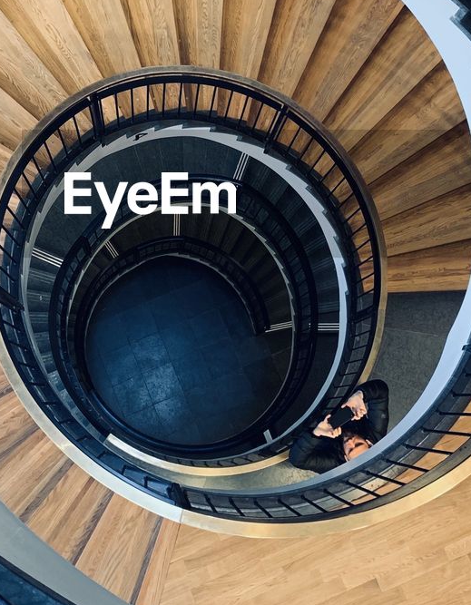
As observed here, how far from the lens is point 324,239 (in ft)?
29.5

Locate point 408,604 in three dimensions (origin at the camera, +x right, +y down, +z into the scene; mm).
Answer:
(1170, 2049, 5280)

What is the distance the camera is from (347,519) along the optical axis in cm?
476

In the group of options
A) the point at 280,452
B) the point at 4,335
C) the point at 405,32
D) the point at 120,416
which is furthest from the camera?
the point at 120,416

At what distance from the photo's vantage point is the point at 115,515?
5312 mm

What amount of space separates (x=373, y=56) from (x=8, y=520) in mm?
4702

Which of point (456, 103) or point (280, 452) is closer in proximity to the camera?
point (456, 103)

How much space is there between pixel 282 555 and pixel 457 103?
3.88 metres

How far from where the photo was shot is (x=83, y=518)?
5311 mm

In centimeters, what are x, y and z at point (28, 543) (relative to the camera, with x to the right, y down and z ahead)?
(-119, 136, 403)

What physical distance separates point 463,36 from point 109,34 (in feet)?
8.92

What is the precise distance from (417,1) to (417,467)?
3489mm

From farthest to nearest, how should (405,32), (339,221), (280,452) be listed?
(280,452)
(339,221)
(405,32)

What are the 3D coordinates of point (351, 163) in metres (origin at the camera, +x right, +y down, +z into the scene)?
(0.98, -1.19, 5.80)

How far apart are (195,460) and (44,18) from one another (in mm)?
6611

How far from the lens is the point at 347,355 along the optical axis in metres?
7.51

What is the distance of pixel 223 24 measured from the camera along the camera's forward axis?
5667mm

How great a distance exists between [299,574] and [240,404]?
626 cm

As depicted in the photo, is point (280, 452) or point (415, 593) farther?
point (280, 452)

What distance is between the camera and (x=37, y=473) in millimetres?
5335

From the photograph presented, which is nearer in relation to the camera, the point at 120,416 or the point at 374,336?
the point at 374,336

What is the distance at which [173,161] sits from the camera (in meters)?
9.24

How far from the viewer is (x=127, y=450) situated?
7911mm
